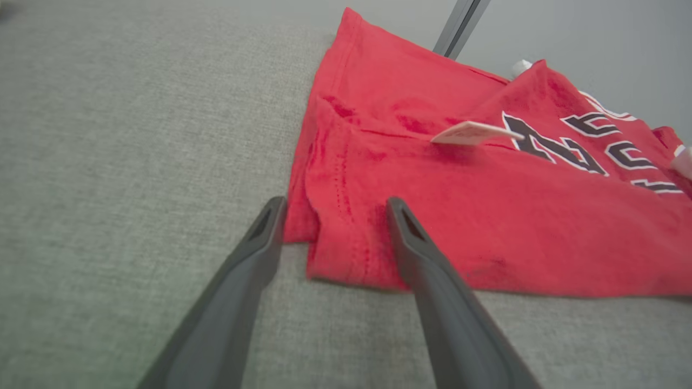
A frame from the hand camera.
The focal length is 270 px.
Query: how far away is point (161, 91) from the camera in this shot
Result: The range from the camera to point (161, 91) is 5.2 inches.
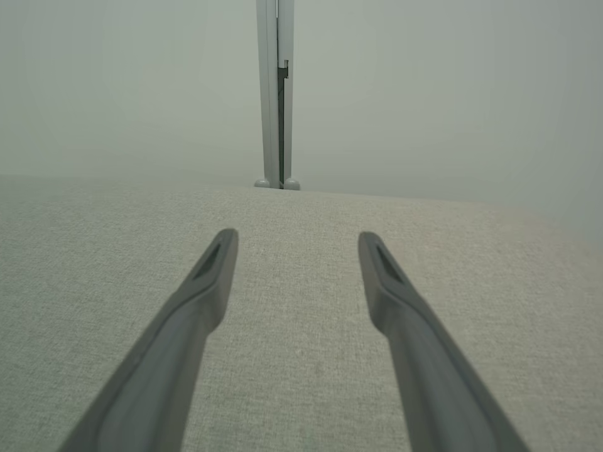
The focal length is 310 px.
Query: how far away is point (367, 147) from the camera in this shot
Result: The range from the camera to point (367, 147) is 26.9 inches.
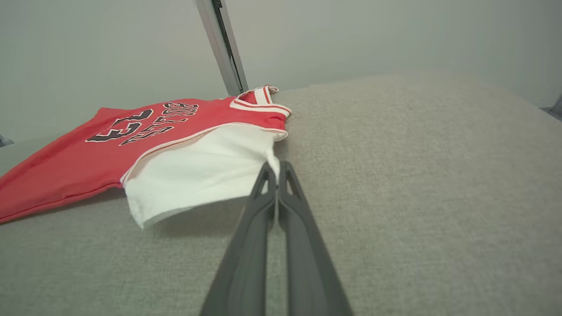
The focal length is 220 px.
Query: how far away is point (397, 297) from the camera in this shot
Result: The range from the camera to point (397, 297) is 4.6 inches.
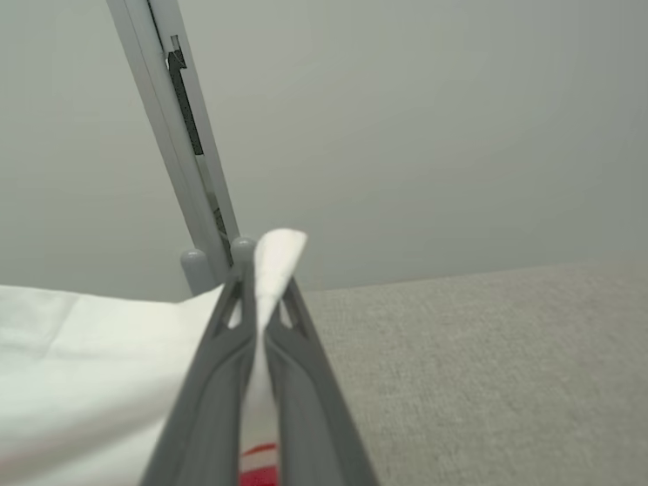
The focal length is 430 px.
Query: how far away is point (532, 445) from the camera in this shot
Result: The range from the camera to point (532, 445) is 7.2 inches.
